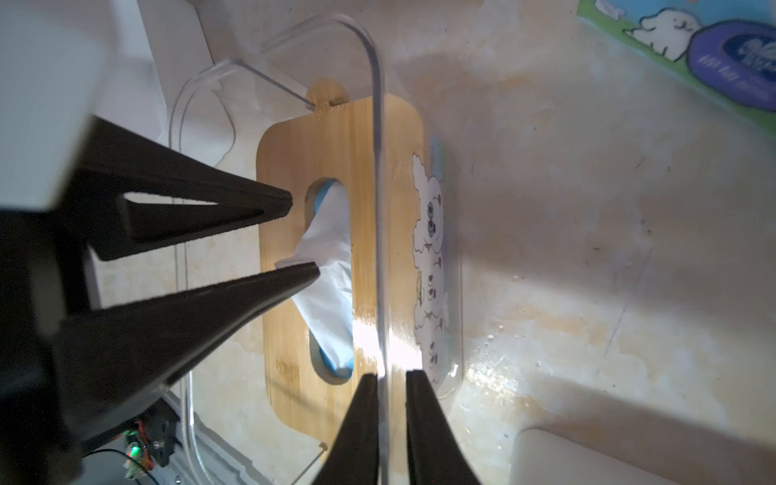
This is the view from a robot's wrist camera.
The left/right displacement of the cartoon-printed pack at <709, 39> relative to the tool tip is 11.4 centimeters to the right.
The cartoon-printed pack at <709, 39> lies ahead of the gripper tips, along the gripper axis, by 5.6 centimeters.
Judging by the wrist camera, the tool tip reaches alignment with the cartoon-printed pack at <709, 39> by moving up.
